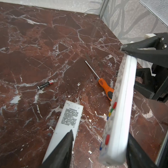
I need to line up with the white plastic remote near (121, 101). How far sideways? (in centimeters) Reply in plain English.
The lateral offset of the white plastic remote near (121, 101) from the gripper fingertips is 2.5 centimeters right.
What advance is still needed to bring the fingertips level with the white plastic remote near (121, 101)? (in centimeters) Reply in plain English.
The axial distance from the jaws to the white plastic remote near (121, 101) is 1.7 centimeters.
